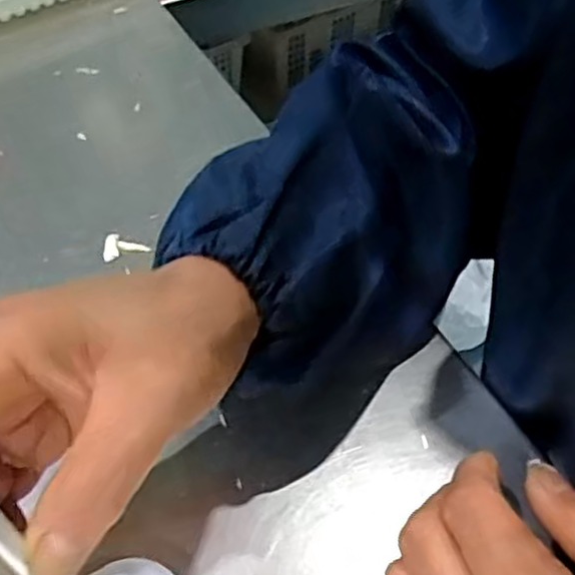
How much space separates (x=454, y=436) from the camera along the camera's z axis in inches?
12.23

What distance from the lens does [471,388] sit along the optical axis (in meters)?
0.329

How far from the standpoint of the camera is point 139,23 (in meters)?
0.567

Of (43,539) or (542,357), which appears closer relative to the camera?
(43,539)

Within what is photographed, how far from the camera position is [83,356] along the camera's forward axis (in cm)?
19.9

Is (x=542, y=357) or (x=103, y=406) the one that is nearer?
(x=103, y=406)

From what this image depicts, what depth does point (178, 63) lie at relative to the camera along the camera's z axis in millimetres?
514

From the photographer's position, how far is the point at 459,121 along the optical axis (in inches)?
13.09

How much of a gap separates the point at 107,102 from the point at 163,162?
0.262 feet

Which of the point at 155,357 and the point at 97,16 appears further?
the point at 97,16

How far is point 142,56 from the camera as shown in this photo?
20.72 inches

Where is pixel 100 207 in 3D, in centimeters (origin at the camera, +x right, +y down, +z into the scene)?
(-10.4, -4.4, 40.1)

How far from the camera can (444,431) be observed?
313 mm

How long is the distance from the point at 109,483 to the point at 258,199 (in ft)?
0.348

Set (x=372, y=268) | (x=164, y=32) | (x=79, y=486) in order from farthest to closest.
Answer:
1. (x=164, y=32)
2. (x=372, y=268)
3. (x=79, y=486)

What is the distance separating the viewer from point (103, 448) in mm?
188

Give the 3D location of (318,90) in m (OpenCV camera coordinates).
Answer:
(0.012, -0.080, 0.296)

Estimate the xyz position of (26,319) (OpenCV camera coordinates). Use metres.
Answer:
(-0.072, 0.009, 0.198)

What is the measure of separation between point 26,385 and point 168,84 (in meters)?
0.341

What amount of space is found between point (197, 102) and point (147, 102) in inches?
1.36

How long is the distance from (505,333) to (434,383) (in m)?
0.040

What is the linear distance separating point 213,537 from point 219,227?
0.120 meters

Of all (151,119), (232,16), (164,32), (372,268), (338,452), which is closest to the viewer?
(372,268)
